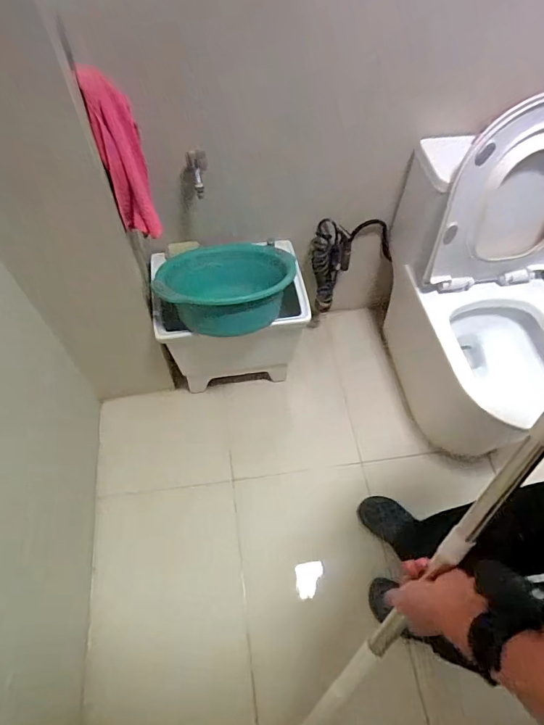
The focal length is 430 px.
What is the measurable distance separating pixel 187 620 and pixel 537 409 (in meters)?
1.165

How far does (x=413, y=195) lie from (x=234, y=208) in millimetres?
512

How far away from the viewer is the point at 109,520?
1.211 m

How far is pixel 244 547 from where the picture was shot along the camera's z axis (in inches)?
51.27

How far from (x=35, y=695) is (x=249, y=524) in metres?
0.659

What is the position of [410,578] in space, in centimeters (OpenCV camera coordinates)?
(17.8, 27.8, 55.0)

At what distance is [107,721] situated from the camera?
1.075 metres

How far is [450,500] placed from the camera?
1.243 metres

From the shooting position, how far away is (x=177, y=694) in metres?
1.158

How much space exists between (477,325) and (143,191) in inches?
36.43

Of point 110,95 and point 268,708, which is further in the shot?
point 268,708

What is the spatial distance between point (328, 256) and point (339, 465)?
24.93 inches

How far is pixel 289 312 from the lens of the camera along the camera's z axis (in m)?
1.119

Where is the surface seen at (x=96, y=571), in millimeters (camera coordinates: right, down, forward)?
(-493, 589, 1204)

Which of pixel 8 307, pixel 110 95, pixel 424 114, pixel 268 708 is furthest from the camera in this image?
pixel 268 708

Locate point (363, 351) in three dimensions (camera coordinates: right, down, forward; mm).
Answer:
(315, -36, 1466)

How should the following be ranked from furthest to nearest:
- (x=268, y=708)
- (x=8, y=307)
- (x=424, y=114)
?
(x=268, y=708) > (x=8, y=307) > (x=424, y=114)

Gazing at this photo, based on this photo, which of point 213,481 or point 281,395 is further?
point 281,395

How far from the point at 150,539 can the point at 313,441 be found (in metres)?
0.567

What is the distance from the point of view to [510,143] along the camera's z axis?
868 millimetres

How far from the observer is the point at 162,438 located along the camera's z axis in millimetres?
1303

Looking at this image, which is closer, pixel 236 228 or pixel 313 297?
pixel 236 228

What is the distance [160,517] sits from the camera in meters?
1.251
